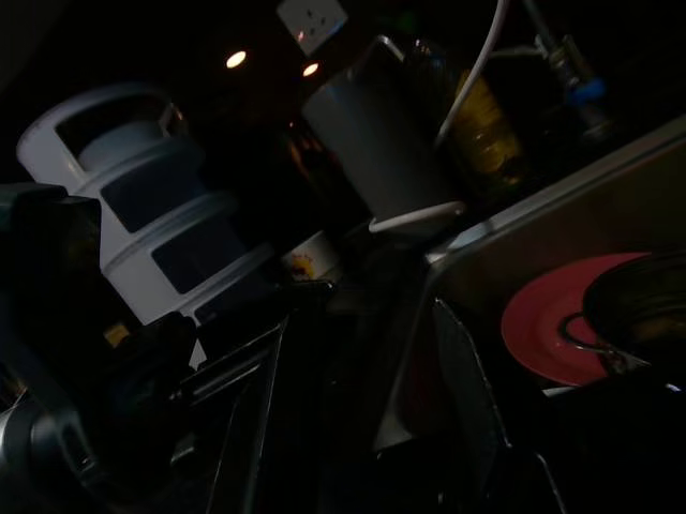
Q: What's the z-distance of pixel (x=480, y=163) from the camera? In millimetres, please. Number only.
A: 569
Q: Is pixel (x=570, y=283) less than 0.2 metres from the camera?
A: no
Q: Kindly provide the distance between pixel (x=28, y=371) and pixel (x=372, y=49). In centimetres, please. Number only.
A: 43.2
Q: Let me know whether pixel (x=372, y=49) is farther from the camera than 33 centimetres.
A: yes
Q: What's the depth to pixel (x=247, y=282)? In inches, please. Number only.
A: 23.7
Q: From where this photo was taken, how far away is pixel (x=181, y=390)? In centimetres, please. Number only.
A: 16.2
